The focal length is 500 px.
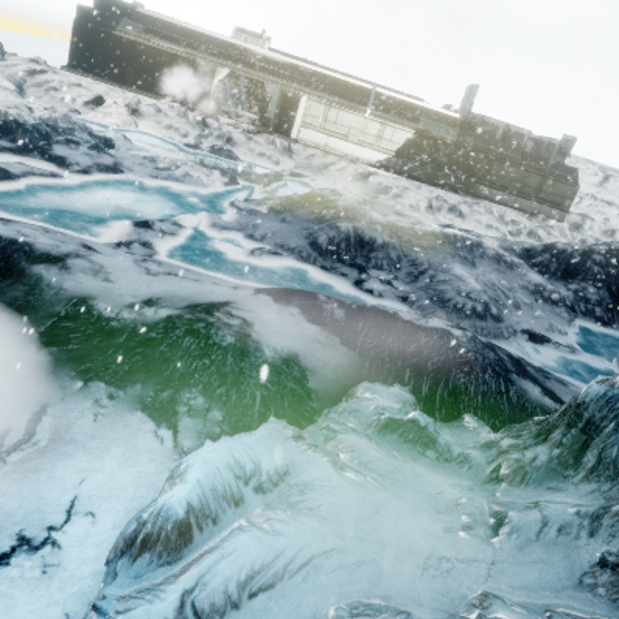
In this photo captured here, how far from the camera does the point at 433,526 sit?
5487 millimetres

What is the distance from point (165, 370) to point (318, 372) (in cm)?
255

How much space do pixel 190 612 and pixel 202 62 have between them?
3043cm

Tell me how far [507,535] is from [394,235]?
12214 millimetres

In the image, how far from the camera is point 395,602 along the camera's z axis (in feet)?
15.4

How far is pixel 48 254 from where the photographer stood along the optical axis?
32.8ft

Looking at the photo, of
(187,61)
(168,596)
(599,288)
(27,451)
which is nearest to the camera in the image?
(168,596)

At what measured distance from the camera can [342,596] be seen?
4.83 m

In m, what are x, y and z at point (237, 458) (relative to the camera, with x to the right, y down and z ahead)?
(-0.80, 1.66, 6.00)

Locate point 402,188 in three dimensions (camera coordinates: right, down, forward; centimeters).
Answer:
(512, -666, 2638)

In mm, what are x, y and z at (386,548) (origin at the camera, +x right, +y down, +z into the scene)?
(793, 2349, 5224)

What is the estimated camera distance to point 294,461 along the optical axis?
626 centimetres

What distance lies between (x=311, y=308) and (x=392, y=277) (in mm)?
4734

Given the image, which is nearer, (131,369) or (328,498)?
(328,498)

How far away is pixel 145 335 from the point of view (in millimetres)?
8342

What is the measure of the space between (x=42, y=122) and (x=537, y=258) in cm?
1945

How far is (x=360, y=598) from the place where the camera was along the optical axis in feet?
15.7

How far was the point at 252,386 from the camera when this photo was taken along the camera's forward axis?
7.92 meters

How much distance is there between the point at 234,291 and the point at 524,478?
7103mm

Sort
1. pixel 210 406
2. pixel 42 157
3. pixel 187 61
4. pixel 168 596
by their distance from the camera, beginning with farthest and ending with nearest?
pixel 187 61 → pixel 42 157 → pixel 210 406 → pixel 168 596

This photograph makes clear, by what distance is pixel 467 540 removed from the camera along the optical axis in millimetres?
5178
